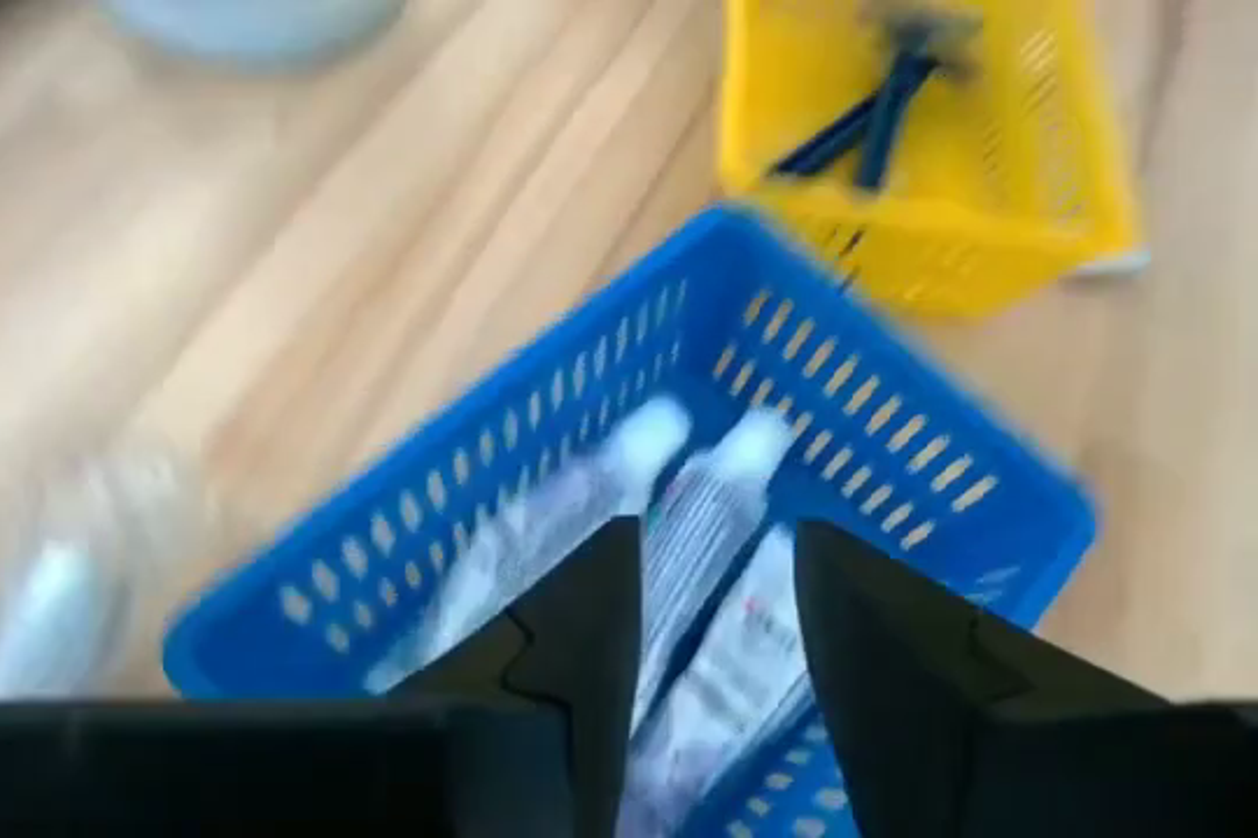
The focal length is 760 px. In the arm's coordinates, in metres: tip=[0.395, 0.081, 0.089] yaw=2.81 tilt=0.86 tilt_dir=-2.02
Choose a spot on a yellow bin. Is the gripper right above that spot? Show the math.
Yellow bin: pixel (1037, 131)
Spot straight below the gripper: (655, 663)
Offset right in the image ≈ 0.120 m
Offset up in the image ≈ 0.163 m
Image right, in the arm's axes = (cos(yaw), sin(yaw)) = (cos(2.81), sin(2.81)) = (-0.946, 0.326)
Image up, in the arm's axes = (-sin(yaw), cos(yaw)) = (-0.326, -0.946)
Move = offset right × image right + offset up × image up = 0.120 × (-0.946, 0.326) + 0.163 × (-0.326, -0.946) = (-0.167, -0.115) m
New position = tip + move = (0.395, 0.081) + (-0.167, -0.115) = (0.228, -0.034) m
Distance to move = √((-0.167)² + (-0.115)²) = 0.203 m
Lined up (within 0.02 m)? 0.203 ≥ 0.02, so no
